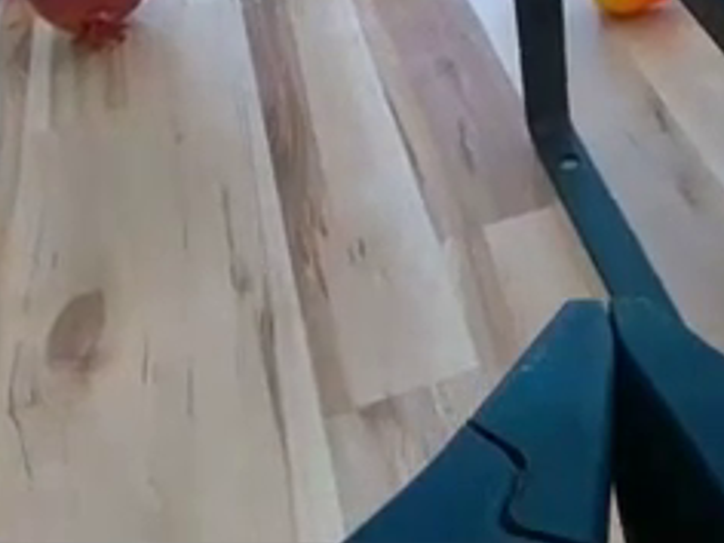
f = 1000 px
Give me the range from the camera to the point at column 575, row 50.
around 0.353 m
Give me the range from the camera to the point at column 633, row 338.
around 0.092 m
Give me the range from the camera to the point at column 225, row 240.
around 0.329 m
Give me the range from the camera to the point at column 26, row 237.
around 0.353 m
Give me the range from the camera to the point at column 590, row 219.
around 0.294 m
Give me the range from the camera to the point at column 305, row 489.
around 0.261 m
In the actual world, the point at column 225, row 240 is how far from the point at column 590, row 219?
around 0.116 m
